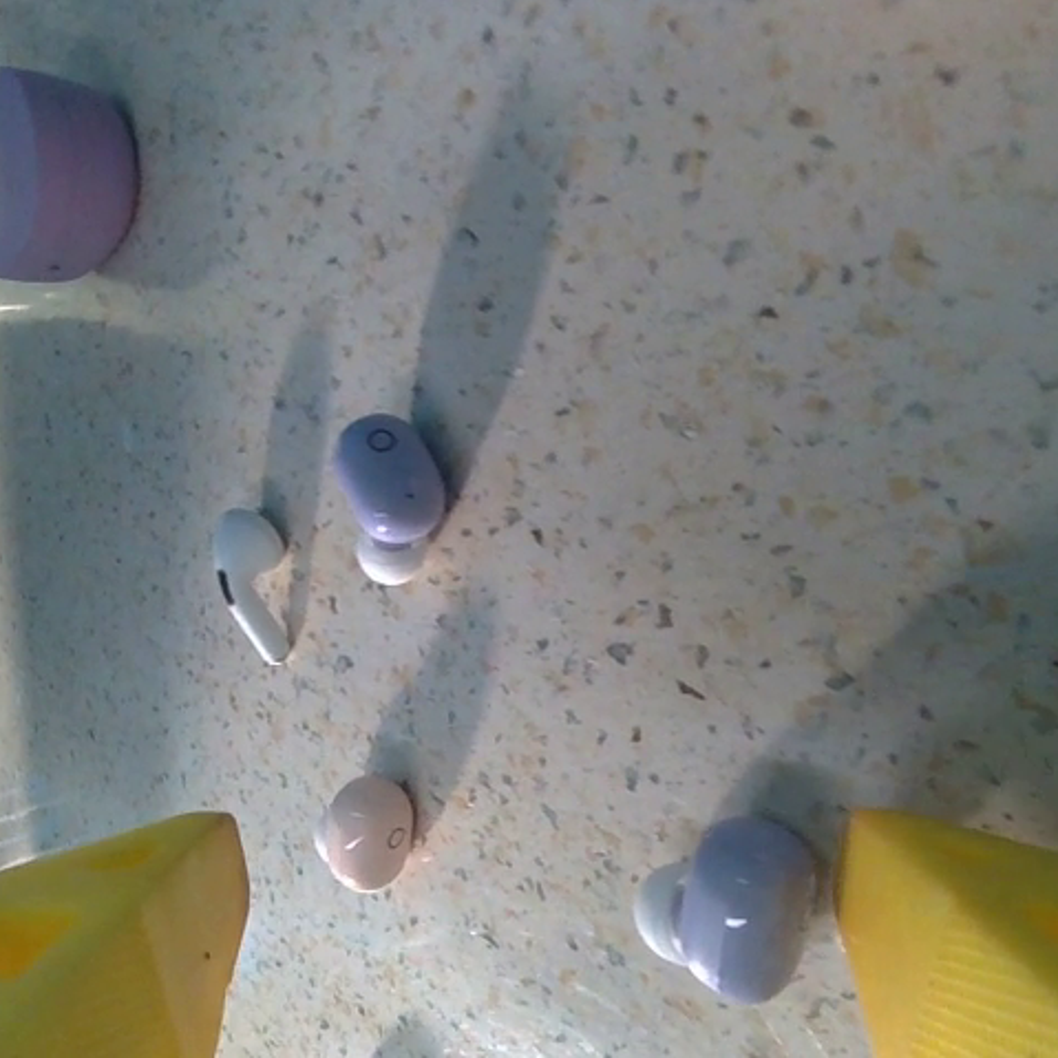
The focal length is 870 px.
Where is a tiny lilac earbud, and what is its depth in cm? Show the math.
Pixel: (747, 904)
Edge pixels: (690, 970), (785, 824)
Apparent size = sqrt((785 - 690)**2 + (970 - 824)**2) = 174 px
True size ~ 2.1 cm
Depth = focal length * true size / apparent size = 870 * 2.1 / 174 = 10.5 cm
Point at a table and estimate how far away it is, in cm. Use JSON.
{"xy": [811, 330], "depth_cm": 9.5}
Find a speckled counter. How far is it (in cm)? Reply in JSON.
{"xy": [924, 330], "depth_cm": 8.6}
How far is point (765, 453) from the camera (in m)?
0.101
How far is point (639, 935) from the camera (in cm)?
12.6
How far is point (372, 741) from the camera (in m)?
0.168
